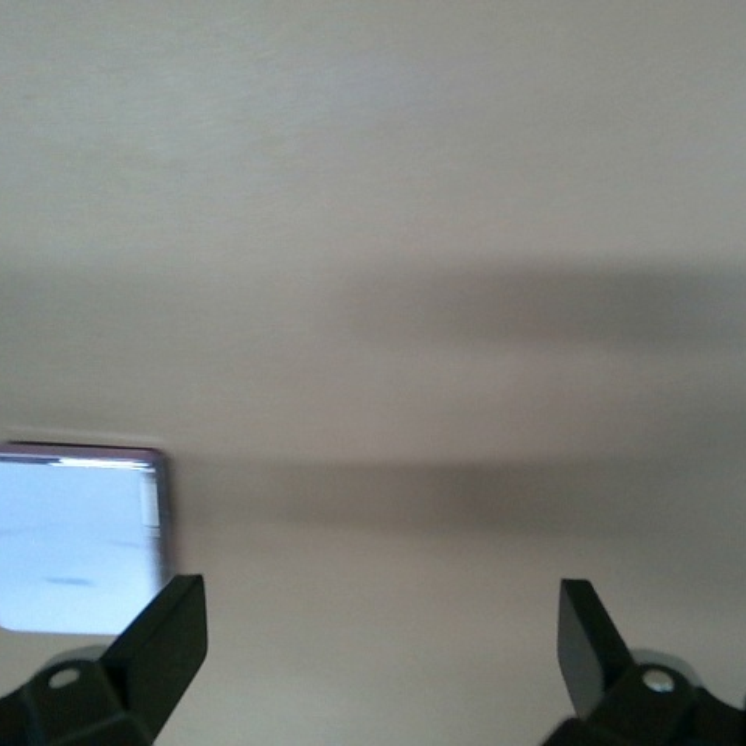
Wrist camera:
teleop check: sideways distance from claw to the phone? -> left 13.8 centimeters
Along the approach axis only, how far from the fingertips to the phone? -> 8.4 centimeters
